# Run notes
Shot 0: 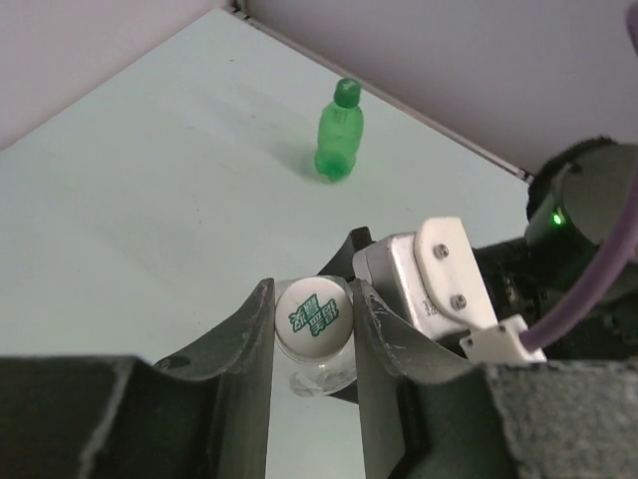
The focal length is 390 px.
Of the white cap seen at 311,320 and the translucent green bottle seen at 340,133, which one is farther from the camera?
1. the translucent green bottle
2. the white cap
1
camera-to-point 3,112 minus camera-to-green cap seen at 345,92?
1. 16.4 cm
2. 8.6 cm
2
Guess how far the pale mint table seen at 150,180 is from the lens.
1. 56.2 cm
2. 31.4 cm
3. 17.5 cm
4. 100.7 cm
1
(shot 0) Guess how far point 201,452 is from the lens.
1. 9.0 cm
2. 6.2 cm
2
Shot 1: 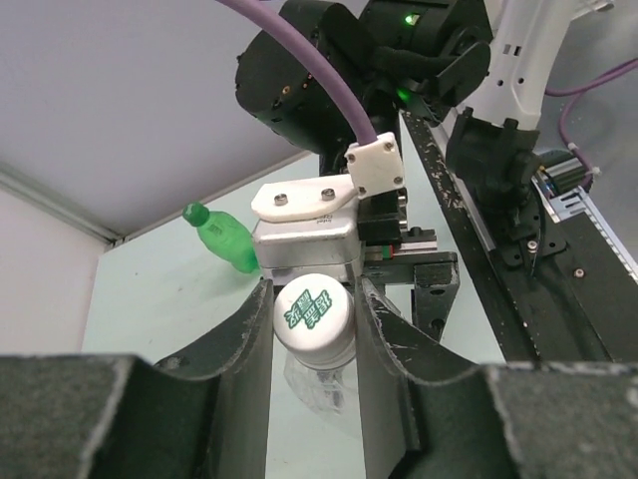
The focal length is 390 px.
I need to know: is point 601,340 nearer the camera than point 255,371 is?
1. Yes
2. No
2
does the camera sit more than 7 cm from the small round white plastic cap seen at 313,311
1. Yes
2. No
1
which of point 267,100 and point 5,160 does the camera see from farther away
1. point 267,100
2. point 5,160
2
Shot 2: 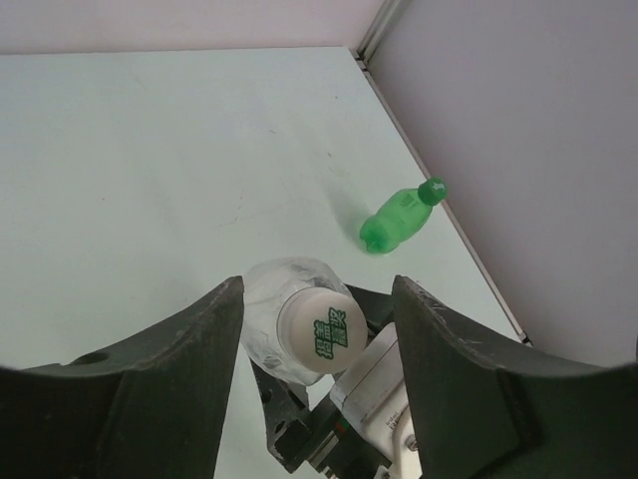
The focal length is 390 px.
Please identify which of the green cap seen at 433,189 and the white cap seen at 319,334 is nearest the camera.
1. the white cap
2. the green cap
1
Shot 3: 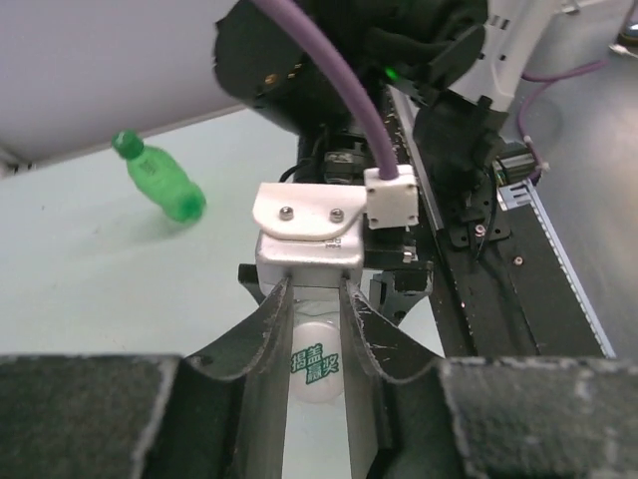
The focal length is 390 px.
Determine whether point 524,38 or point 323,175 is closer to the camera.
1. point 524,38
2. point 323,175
2
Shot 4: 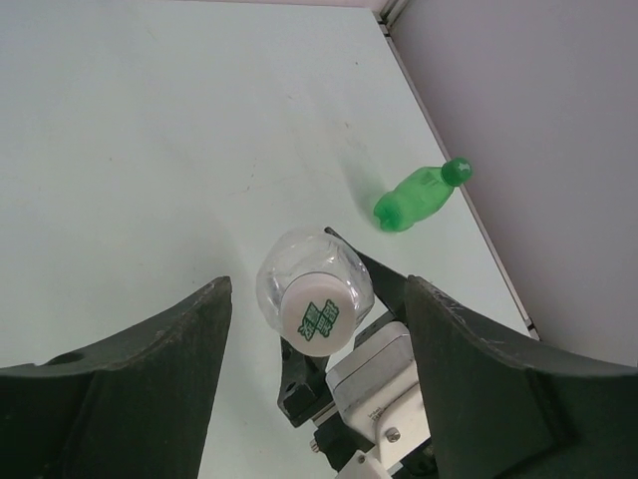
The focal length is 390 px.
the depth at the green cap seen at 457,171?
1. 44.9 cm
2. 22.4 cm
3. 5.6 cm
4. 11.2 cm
1
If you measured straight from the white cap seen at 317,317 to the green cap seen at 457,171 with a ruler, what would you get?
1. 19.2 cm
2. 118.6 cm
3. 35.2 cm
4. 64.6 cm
3
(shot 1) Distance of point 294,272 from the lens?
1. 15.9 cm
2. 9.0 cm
1
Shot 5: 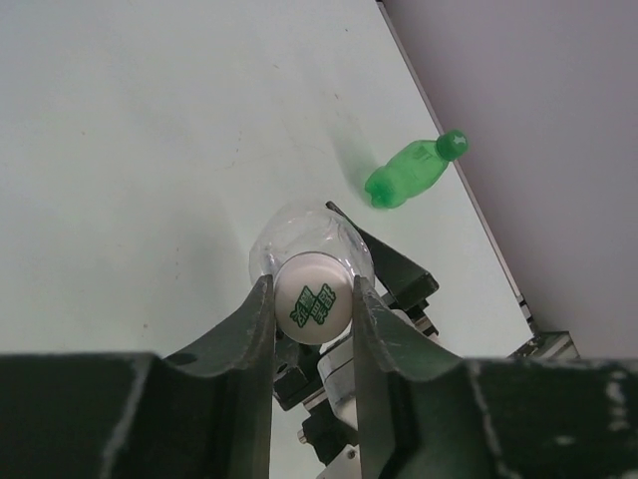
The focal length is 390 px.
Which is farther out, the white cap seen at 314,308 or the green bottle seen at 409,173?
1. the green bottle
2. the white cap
1
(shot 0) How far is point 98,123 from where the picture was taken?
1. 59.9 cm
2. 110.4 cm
1
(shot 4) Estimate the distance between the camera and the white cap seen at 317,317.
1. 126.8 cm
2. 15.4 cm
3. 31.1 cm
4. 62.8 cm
2
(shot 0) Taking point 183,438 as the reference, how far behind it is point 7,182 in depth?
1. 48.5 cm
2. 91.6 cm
1
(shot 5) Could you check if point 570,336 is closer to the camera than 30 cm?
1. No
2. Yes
1
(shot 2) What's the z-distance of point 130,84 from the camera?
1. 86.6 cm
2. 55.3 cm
2
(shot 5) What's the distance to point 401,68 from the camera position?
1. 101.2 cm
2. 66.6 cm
2
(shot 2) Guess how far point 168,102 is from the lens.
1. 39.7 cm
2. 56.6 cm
2
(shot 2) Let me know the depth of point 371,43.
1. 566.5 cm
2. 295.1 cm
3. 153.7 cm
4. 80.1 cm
4
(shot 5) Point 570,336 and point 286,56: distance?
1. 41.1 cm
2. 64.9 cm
2
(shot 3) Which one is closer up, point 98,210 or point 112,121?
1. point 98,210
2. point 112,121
1
